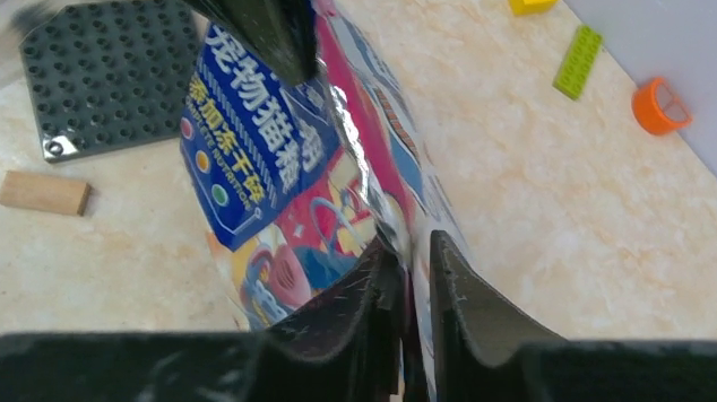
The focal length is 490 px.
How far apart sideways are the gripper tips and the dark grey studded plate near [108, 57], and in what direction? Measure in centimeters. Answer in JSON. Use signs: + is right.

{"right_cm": -25.4}

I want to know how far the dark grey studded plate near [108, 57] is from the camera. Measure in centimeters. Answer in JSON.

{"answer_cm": 39.3}

